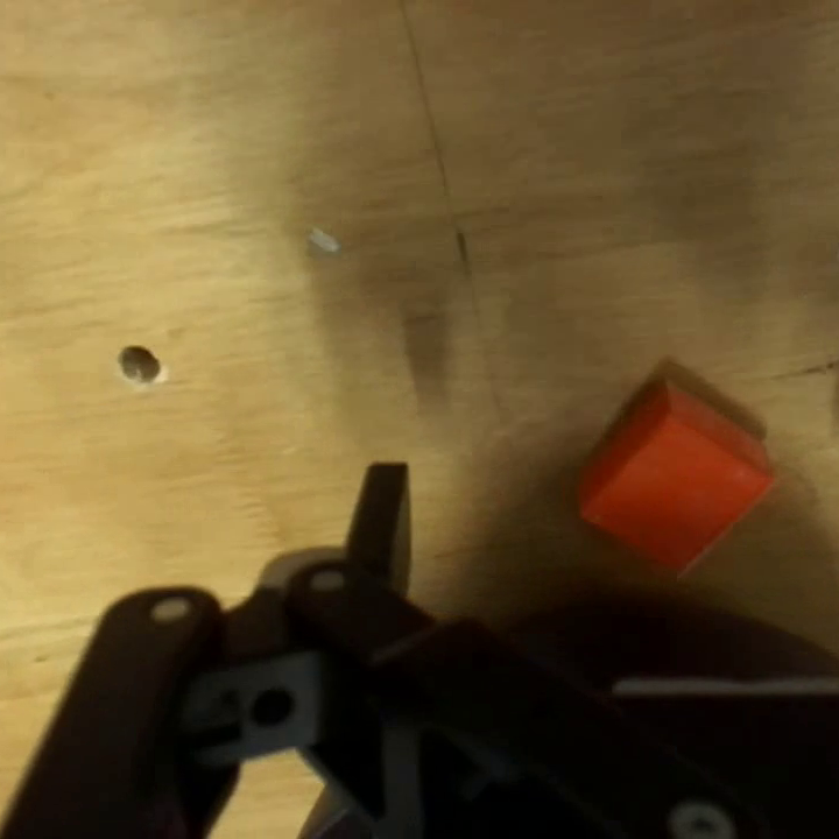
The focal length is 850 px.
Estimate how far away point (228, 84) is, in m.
0.163
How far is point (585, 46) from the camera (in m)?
0.155
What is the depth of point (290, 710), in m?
0.114
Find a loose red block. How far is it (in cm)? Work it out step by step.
Pixel: (677, 484)
Opposite edges: (624, 547), (731, 399)
Size in the image = sqrt((731 - 624)^2 + (547 - 399)^2) = 183 px
True size ≈ 4.0 cm
Depth = focal length * true size / size in the image = 850 * 4.0 / 183 = 18.6 cm
